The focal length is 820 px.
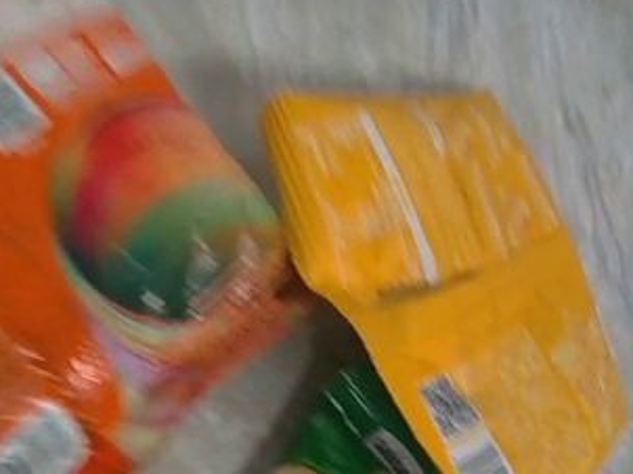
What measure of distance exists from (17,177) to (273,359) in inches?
3.51

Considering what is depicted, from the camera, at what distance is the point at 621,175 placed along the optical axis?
0.37m

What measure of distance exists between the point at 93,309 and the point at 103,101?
0.138 feet

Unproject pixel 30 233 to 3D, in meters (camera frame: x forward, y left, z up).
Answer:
(0.152, 0.050, 0.000)

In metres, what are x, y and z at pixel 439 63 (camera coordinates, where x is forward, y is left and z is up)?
(0.299, -0.044, 0.061)

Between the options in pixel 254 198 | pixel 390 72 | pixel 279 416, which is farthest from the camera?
pixel 390 72

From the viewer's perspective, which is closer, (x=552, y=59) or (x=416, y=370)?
(x=416, y=370)

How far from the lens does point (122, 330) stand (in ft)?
0.52

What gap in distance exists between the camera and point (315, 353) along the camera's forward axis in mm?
230

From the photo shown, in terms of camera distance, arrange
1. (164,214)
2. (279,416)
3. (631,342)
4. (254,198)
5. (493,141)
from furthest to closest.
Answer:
(631,342) > (493,141) > (279,416) > (254,198) > (164,214)

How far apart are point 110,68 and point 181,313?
0.05 m

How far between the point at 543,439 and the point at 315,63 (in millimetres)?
130

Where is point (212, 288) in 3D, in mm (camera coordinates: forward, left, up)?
(178, 22, -11)

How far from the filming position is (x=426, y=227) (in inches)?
8.47

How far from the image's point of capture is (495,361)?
219mm

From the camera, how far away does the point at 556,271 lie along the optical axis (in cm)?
26.1

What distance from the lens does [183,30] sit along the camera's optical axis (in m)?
0.23

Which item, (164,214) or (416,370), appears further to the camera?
(416,370)

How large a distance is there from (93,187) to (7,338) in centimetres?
3.3

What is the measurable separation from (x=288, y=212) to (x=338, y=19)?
9.8 cm

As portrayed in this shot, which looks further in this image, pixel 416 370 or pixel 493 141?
pixel 493 141

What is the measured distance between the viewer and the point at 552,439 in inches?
8.68

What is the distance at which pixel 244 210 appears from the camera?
18.7 cm
